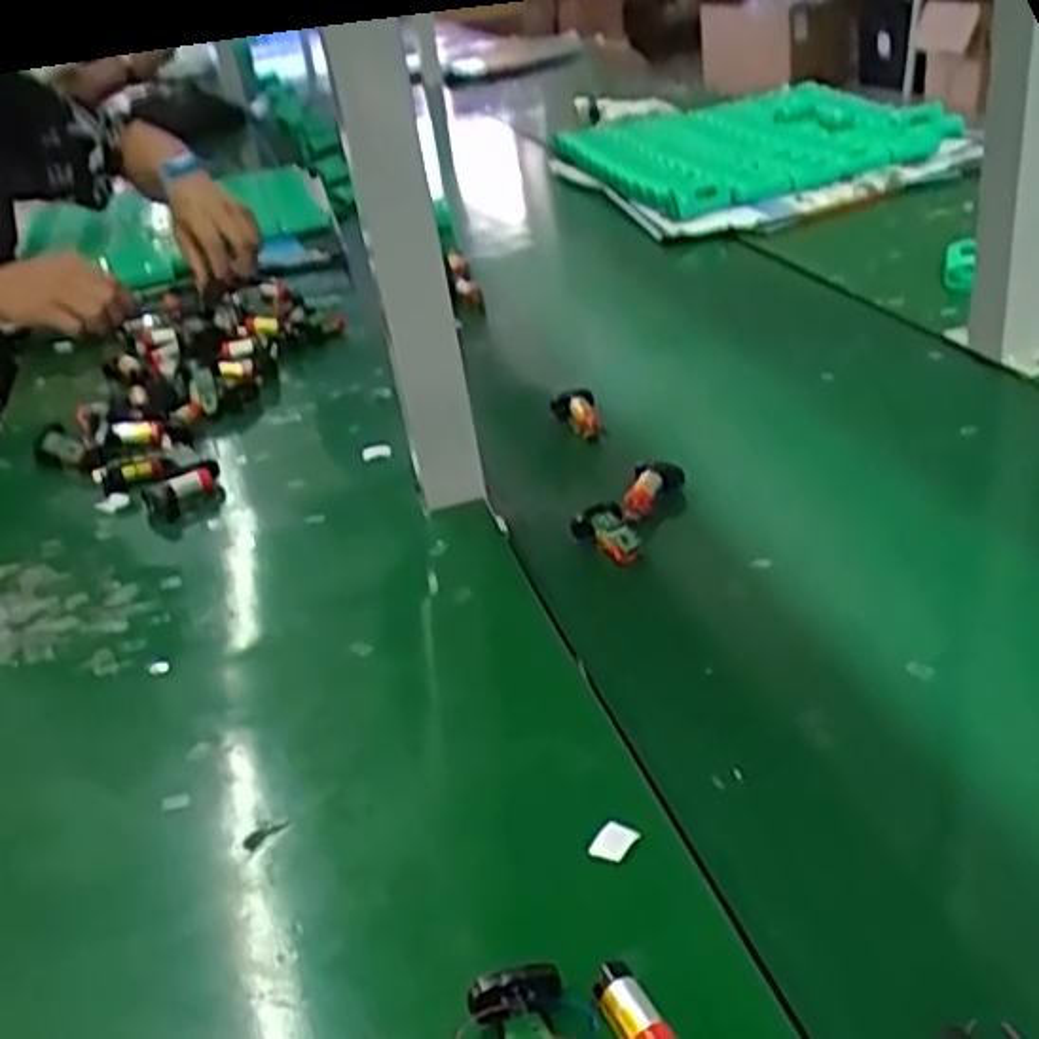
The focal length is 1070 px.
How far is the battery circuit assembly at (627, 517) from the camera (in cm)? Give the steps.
Opposite edges: (675, 464), (611, 560)
True span ≈ 7.3 cm
Apparent span = √((675 - 611)² + (560 - 464)²) = 115 px
Distance = focal length · true span / apparent span = 1070 · 7.3 / 115 = 67.9 cm
